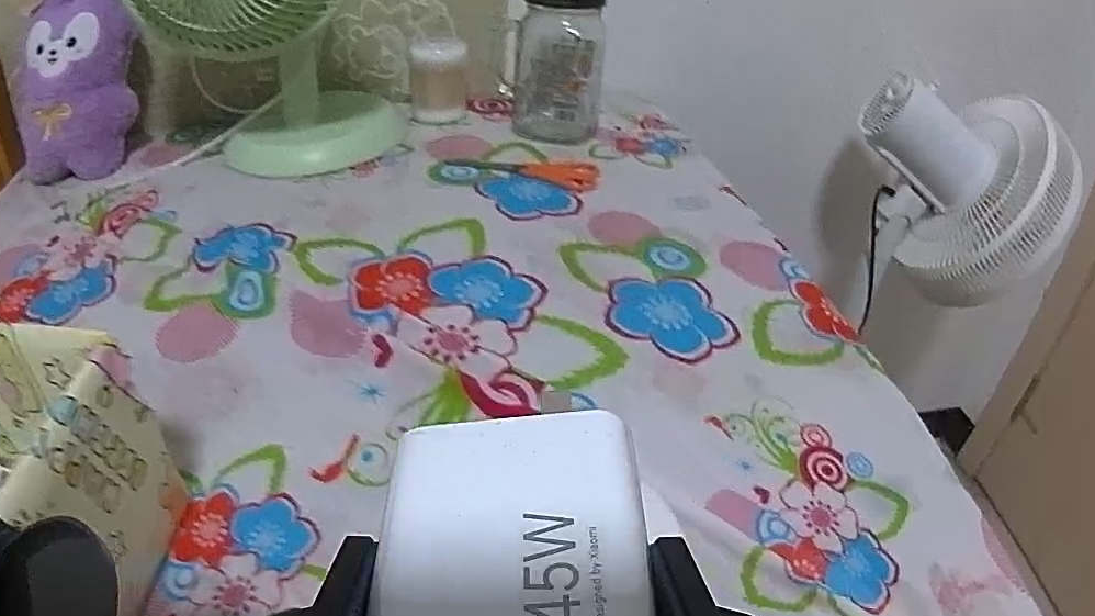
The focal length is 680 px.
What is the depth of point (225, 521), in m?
0.274
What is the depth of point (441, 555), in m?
0.105
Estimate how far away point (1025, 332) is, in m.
1.058
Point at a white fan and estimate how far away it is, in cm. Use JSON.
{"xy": [979, 203], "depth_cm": 60.4}
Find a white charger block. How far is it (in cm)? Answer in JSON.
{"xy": [509, 609], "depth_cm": 9.6}
